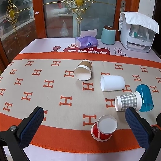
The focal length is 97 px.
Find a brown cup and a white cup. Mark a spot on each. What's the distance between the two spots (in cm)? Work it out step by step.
Brown cup: pixel (83, 72), depth ≈ 41.4 cm
White cup: pixel (112, 82), depth ≈ 36.3 cm
Offset across the image ≈ 12.0 cm
Depth offset = 41.4 − 36.3 = 5.1 cm
Total distance = √(offset across the image² + depth offset²) = √(12.0² + 5.1²) = 13.0 cm
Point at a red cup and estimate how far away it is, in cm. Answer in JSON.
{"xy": [103, 129], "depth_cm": 21.8}
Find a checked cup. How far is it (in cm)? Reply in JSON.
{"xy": [128, 101], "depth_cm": 29.4}
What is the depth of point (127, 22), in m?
0.495
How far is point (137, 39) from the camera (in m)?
0.581
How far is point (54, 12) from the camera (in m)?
0.645
